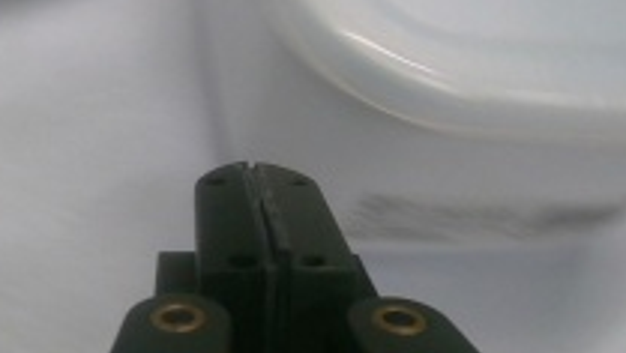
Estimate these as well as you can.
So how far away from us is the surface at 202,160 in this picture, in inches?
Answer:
6.3 in
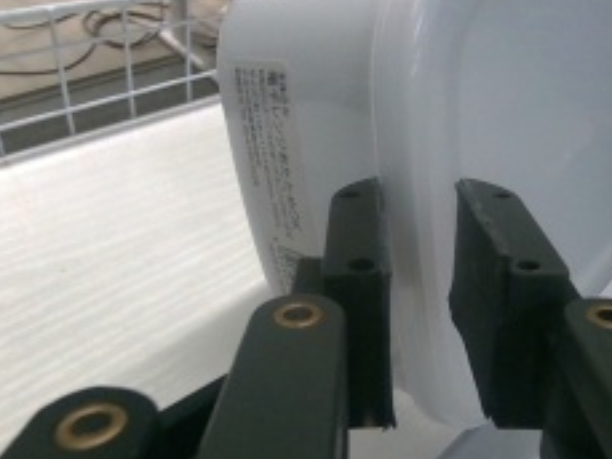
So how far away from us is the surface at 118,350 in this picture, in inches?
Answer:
15.4 in
